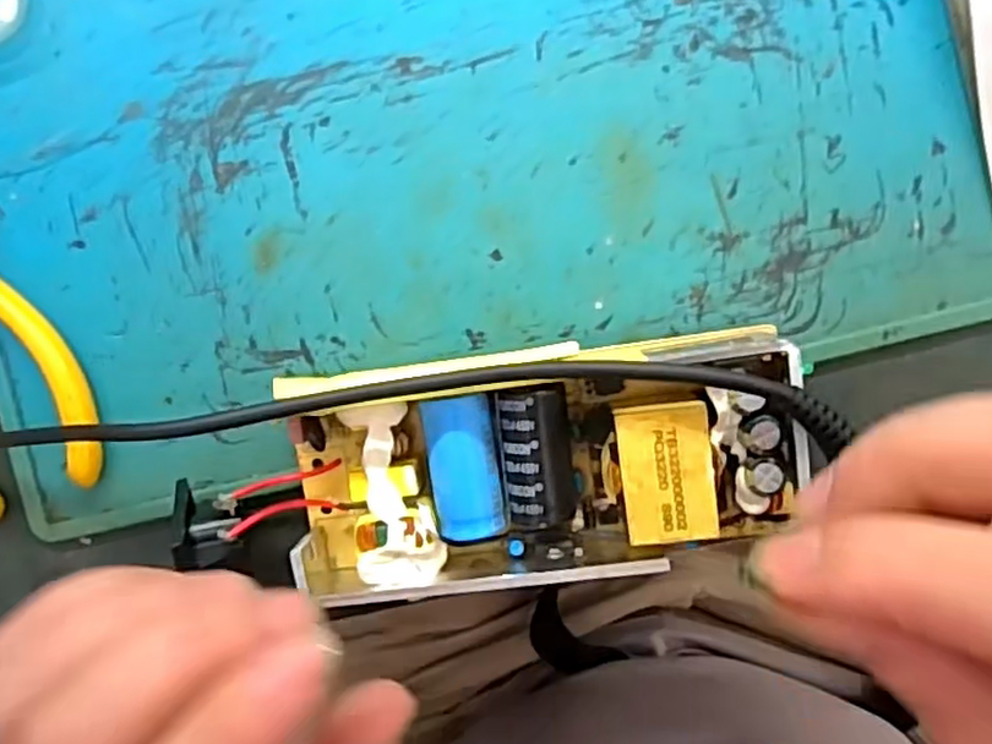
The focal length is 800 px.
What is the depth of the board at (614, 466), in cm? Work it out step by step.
Endpoints: (303, 494), (812, 438)
Actual size ≈ 13.4 cm
Apparent size = sqrt((812 - 303)^2 + (494 - 438)^2) = 512 px
Distance = focal length * actual size / apparent size = 800 * 13.4 / 512 = 20.9 cm
